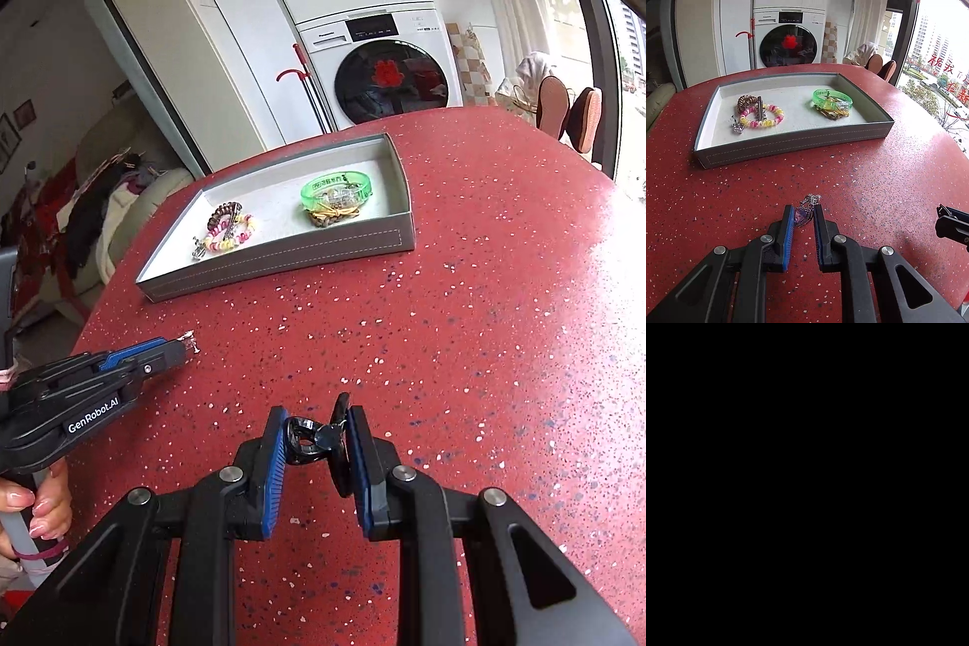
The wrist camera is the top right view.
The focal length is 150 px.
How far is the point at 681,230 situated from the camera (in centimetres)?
11.7

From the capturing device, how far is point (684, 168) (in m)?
0.169

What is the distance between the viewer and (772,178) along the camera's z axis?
17.3 cm

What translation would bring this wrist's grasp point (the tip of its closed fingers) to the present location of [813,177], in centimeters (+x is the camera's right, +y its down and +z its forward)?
(1.0, -2.4, 5.0)

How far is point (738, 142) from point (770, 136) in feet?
0.122

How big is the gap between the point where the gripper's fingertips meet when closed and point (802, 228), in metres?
0.025

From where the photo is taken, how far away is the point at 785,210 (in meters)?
0.109

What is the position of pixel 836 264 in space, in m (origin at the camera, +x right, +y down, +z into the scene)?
(0.015, 0.051, 0.064)

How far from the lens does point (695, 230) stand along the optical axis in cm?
12.1

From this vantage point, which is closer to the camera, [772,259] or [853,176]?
[772,259]

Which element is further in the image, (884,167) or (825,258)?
(884,167)

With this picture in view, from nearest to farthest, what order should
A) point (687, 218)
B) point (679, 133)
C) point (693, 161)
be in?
point (687, 218)
point (693, 161)
point (679, 133)

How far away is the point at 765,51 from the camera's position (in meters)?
0.991

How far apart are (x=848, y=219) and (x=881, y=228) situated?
1.62 inches

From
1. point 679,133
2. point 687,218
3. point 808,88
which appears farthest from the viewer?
point 808,88

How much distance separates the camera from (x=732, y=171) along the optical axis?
173mm

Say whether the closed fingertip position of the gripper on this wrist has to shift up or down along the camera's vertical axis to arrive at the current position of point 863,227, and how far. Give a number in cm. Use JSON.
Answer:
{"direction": "down", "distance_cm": 2.6}

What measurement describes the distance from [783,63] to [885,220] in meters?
1.376

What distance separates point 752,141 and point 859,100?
0.237 meters

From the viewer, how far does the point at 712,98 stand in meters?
0.228

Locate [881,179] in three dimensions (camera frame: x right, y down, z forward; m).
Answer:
(0.098, 0.022, 0.185)

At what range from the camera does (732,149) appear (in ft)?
0.524

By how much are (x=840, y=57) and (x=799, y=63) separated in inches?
19.08

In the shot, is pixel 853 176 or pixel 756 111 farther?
pixel 756 111

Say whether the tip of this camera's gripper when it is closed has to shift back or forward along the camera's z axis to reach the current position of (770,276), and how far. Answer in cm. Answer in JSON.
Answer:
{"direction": "back", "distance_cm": 2.2}

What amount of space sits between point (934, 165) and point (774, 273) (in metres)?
0.305

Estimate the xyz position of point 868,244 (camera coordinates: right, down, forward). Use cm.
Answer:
(6.3, 8.4, 13.1)
